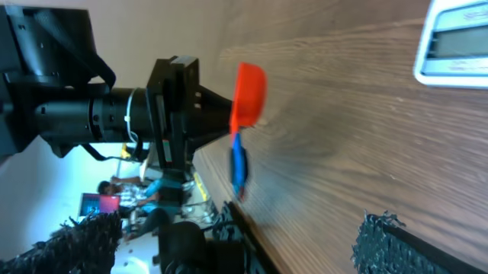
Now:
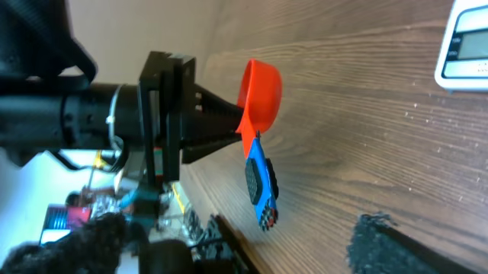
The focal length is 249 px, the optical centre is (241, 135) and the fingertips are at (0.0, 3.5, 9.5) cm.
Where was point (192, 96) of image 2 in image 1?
[193, 95]
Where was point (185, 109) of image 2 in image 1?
[186, 108]
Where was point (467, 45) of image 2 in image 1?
[443, 43]
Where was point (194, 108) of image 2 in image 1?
[193, 106]
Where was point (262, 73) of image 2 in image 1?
[249, 75]
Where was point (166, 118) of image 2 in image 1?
[170, 116]
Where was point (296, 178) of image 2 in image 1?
[297, 167]
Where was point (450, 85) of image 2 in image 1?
[428, 82]
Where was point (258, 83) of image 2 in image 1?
[245, 84]
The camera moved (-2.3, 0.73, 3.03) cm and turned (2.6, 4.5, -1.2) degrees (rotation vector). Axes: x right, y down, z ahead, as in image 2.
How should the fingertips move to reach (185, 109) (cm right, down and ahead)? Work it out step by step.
In image 1: (186, 108)
Lens distortion: small
With the camera's turn undone = (186, 108) rotated by (-2.6, -4.5, 1.2) degrees = (166, 118)
Shift in x = 166 − 185 = -19 px
Pixels from centre = 166 − 241 = -75 px
Depth = (focal length × move right − pixels from centre × move ahead) / shift = (249 × (-2.3) − (-75) × 3.03) / (-19) = (-572.7 − (-227.25)) / (-19) = -345.45 / (-19) = 18.2 cm
Right of the camera = (x − centre x) × depth / focal length = (185 − 241) × 18.2 / 249 = -4.1 cm
Down from the camera = (y − centre y) × depth / focal length = (109 − 135) × 18.2 / 249 = -1.9 cm
Offset = (right, down, depth) − fingertips = (-4.1, -1.9, 18.2) − (0.0, 3.5, 9.5) = (-4.1, -5.4, 8.7) cm
Between the fingers? no
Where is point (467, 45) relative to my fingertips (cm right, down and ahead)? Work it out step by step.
In image 1: (443, 43)
Lens distortion: small
With the camera's turn undone = (443, 43) rotated by (-2.6, -4.5, 1.2) degrees = (411, 64)
Shift in x = 411 − 467 = -56 px
Pixels from centre = 411 − 241 = 170 px
Depth = (focal length × move right − pixels from centre × move ahead) / shift = (249 × (-2.3) − 170 × 3.03) / (-56) = (-572.7 − 515.1) / (-56) = -1087.8 / (-56) = 19.4 cm
Right of the camera ≈ 17.7 cm
Down from the camera ≈ -7.2 cm
Offset = (right, down, depth) − fingertips = (17.7, -7.2, 19.4) − (0.0, 3.5, 9.5) = (17.7, -10.7, 9.9) cm
Between the fingers? no
